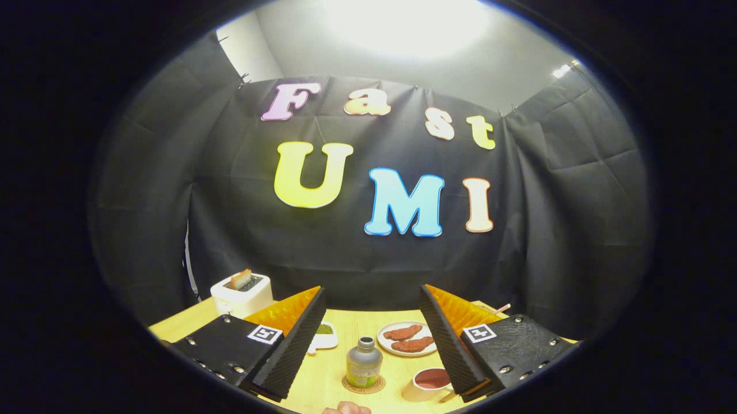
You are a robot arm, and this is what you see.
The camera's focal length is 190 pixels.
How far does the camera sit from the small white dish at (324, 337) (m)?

Around 0.395 meters

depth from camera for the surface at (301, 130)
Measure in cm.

Around 67.4 centimeters

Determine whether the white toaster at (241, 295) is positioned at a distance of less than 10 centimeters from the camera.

Nope

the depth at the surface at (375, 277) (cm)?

Around 67.0 centimeters

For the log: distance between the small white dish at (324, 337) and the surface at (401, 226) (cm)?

Around 50.8 centimeters

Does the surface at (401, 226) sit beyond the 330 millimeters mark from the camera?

Yep

